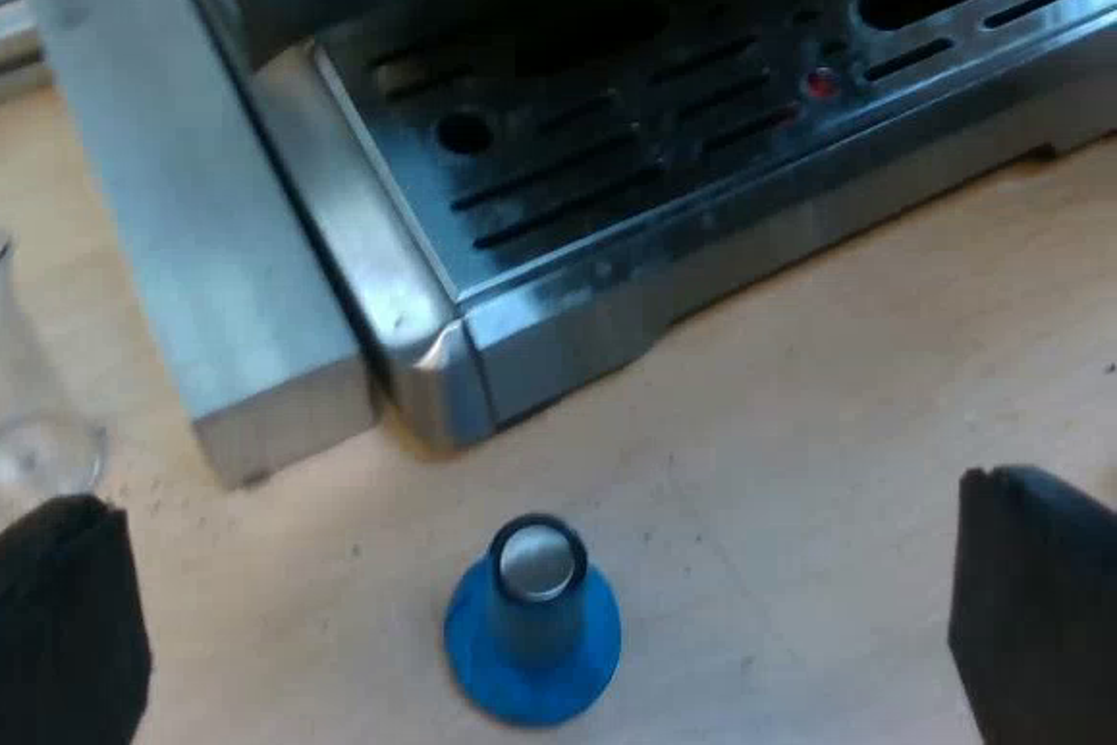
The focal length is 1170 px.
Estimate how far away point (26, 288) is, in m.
0.399
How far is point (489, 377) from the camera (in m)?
0.339
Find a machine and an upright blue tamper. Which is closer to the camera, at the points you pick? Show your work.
Machine: at (693, 147), depth: about 36.2 cm
Upright blue tamper: at (535, 620), depth: about 28.5 cm
Comparison: 28.5 < 36.2
Closer to the camera: upright blue tamper
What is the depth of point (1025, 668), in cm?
10.7
